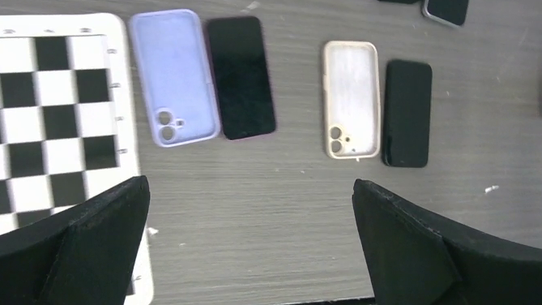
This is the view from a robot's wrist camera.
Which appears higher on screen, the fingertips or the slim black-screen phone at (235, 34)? The slim black-screen phone at (235, 34).
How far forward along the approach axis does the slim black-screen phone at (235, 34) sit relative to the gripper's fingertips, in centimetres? 29.0 cm.
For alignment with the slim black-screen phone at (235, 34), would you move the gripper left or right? Left.
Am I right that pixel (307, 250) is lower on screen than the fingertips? Yes.
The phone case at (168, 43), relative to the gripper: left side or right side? Left.
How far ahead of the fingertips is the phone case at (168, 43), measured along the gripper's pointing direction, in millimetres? 267 mm.
